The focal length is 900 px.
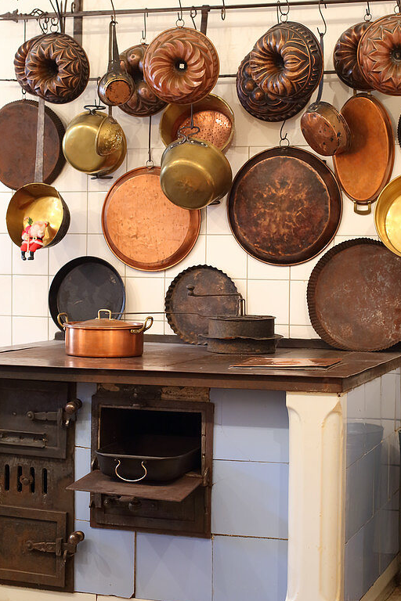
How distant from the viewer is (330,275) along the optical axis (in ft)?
10.5

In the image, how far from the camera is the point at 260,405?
2541mm

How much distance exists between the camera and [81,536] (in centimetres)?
264

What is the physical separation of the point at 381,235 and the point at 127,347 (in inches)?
36.5

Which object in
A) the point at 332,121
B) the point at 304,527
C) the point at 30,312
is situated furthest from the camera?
the point at 30,312

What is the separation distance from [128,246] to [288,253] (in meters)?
0.61

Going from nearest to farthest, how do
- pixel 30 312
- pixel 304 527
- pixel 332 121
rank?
pixel 304 527
pixel 332 121
pixel 30 312

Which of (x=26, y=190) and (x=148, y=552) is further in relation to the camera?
(x=26, y=190)

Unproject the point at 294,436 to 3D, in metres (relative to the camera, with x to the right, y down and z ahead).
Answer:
(0.25, 0.36, 2.42)

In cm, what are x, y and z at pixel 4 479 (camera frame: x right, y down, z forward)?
(-59, 54, 276)

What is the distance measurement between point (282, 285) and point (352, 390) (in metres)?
0.82

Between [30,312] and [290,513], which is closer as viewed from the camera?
[290,513]

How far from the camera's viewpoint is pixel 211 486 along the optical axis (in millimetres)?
2576

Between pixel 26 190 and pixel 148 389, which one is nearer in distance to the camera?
pixel 148 389

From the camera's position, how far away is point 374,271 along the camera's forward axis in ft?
10.3

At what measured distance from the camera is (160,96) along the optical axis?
10.1 ft

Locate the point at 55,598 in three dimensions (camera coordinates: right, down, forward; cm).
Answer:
(-43, 88, 271)

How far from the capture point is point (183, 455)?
2.54 metres

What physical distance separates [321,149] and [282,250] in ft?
1.34

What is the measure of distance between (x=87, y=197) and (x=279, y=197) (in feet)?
2.49

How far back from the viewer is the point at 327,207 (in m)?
3.16

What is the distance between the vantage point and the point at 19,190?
3397 millimetres

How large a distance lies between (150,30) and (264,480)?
1.77 metres
